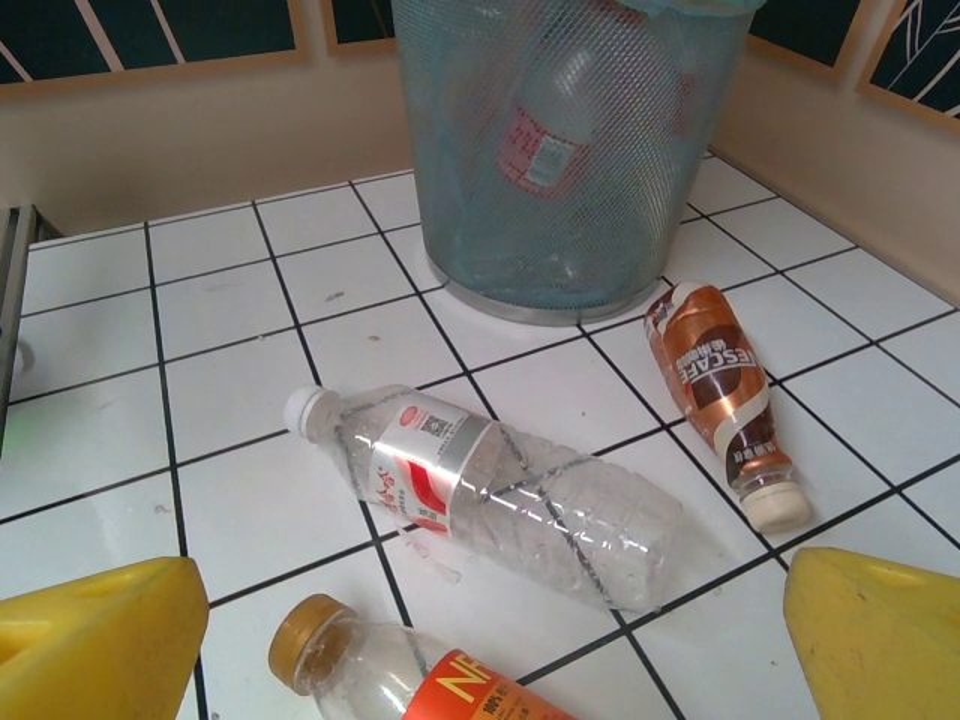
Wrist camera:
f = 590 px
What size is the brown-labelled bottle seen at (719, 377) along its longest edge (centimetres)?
16.6 centimetres

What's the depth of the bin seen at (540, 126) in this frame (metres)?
0.347 metres

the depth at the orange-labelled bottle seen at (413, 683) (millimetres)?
241 millimetres

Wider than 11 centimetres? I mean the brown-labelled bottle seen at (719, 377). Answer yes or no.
No

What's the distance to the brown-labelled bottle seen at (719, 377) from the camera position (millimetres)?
355 millimetres

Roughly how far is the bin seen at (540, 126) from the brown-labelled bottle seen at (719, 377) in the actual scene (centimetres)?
18.3 centimetres

